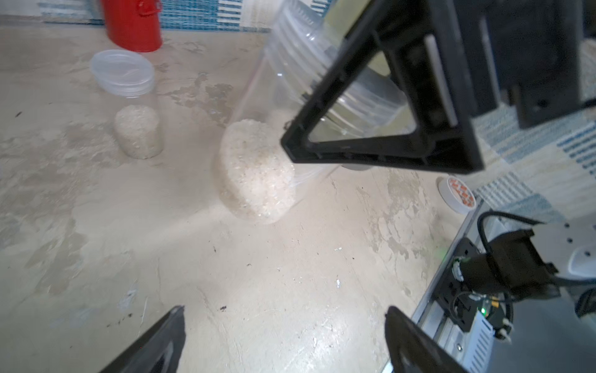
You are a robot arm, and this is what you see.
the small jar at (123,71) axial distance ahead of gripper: 18.0cm.
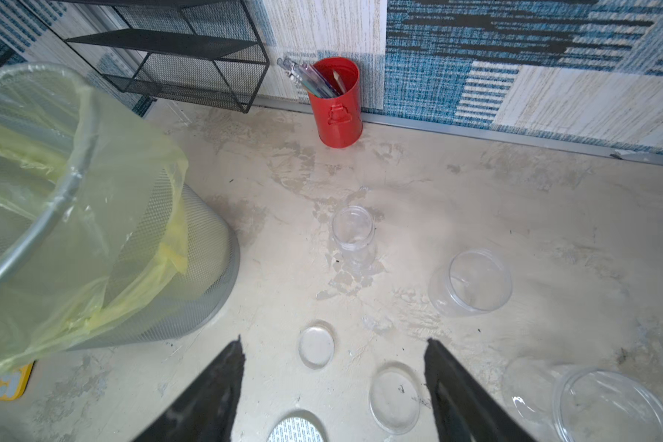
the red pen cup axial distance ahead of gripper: 39.4cm.
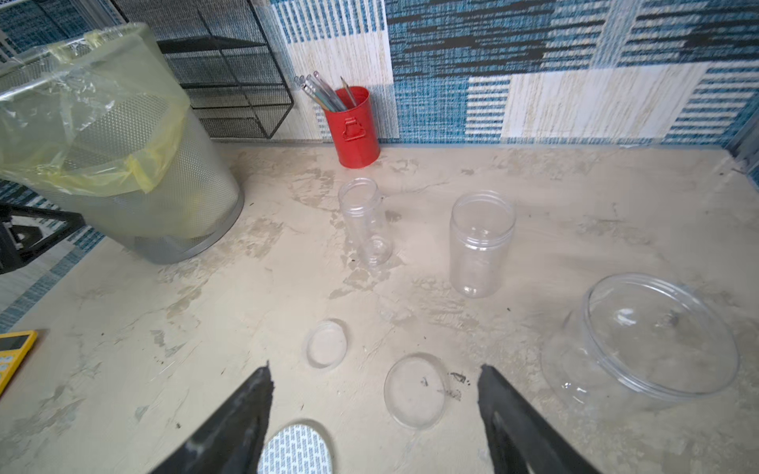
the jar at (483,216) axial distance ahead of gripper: 19.2cm.
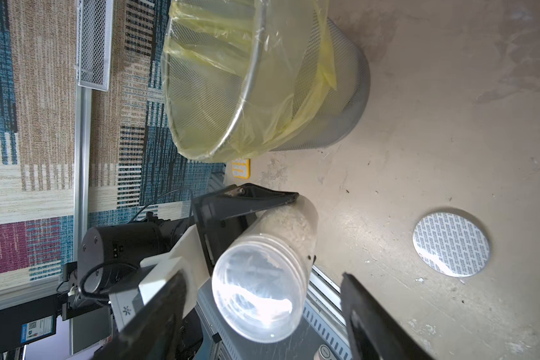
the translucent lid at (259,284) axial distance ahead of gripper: 1.9cm.
